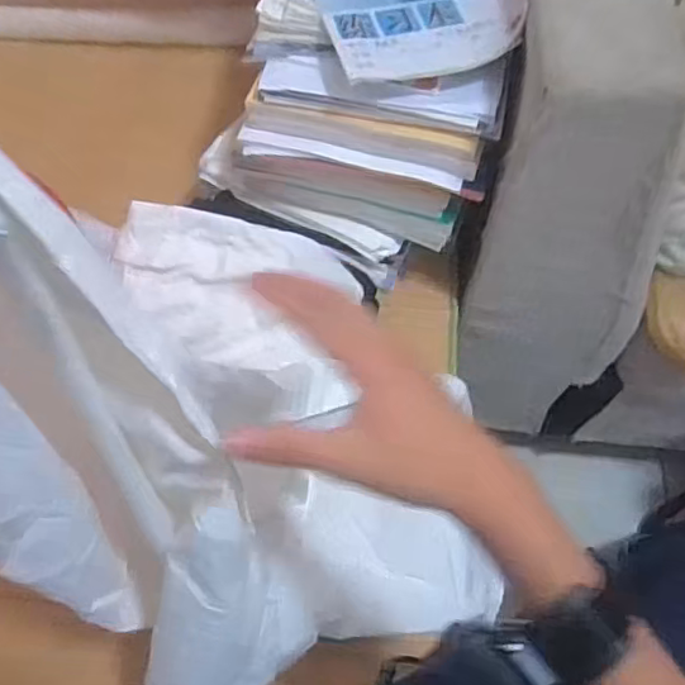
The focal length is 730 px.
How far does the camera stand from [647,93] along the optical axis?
1.791ft

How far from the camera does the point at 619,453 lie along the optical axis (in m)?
1.140

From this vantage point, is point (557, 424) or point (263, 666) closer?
point (263, 666)

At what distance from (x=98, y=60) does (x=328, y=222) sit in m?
0.388

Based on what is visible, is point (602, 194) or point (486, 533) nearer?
point (486, 533)

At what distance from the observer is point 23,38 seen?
87.8cm

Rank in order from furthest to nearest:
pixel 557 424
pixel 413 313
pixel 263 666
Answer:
pixel 557 424 → pixel 413 313 → pixel 263 666

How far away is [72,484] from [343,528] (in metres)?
0.321

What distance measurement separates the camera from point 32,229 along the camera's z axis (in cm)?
24.1

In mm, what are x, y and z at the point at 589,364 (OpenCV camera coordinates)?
(289, 28, 859)

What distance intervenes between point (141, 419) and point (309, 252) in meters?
0.354

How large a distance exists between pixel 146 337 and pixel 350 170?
42.5cm

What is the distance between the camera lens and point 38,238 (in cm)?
24.4

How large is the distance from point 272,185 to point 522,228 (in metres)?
0.246

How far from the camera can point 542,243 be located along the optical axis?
27.00 inches

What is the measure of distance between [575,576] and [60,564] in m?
0.266

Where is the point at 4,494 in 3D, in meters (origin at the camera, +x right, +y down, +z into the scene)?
(-0.152, 0.069, 0.322)

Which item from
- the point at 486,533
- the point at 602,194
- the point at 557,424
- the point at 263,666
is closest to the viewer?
the point at 486,533

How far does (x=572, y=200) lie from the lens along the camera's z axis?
0.636 meters

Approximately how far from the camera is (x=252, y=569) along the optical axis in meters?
0.461

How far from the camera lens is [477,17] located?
0.653m

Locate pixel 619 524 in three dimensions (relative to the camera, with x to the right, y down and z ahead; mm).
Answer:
(435, 290, 1135)
